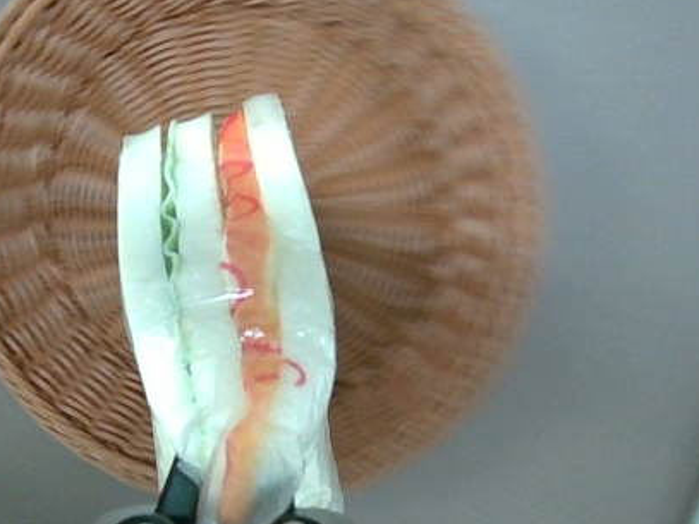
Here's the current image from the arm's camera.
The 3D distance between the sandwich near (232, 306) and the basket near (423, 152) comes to 20.9 centimeters.
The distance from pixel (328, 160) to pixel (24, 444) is 26.0 centimeters.
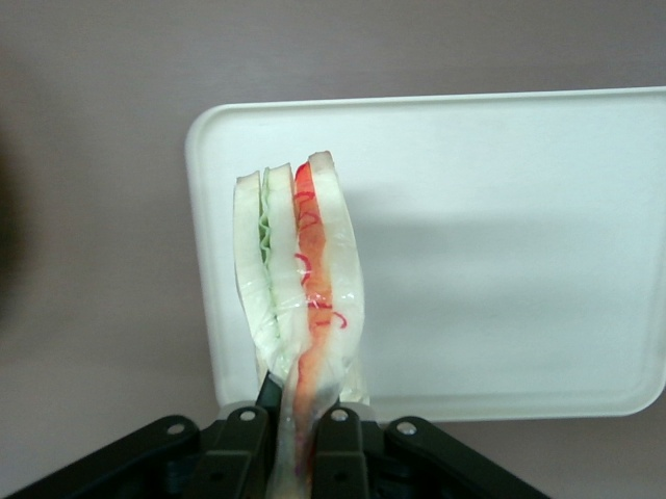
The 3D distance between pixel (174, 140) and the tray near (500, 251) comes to 26.7 centimeters.
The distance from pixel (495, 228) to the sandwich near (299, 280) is 21.3 centimeters.
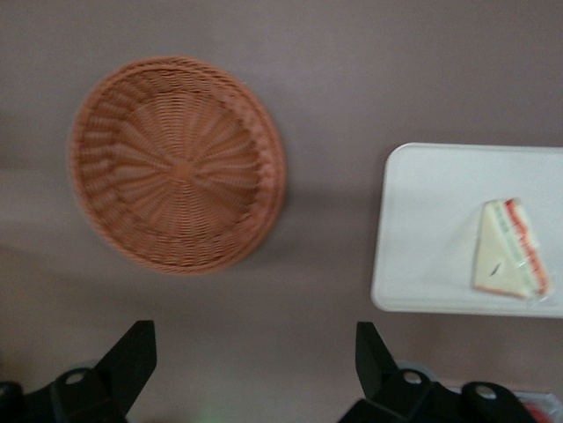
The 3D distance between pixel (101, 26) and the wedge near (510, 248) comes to 67.7 centimeters.
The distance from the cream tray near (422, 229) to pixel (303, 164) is 20.9 centimeters.
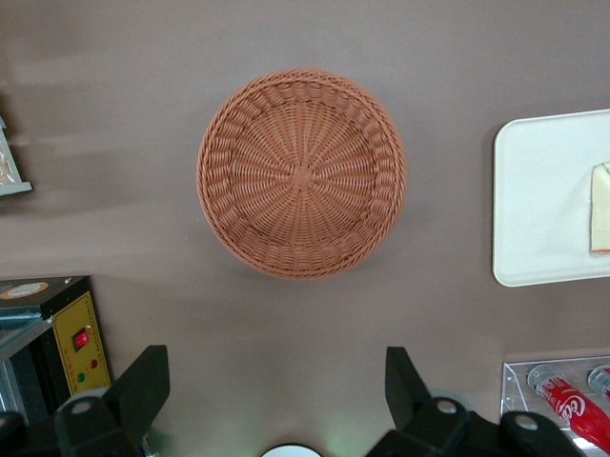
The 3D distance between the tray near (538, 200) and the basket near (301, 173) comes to 37.2 centimeters.
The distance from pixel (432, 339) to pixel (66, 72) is 71.0 centimeters.
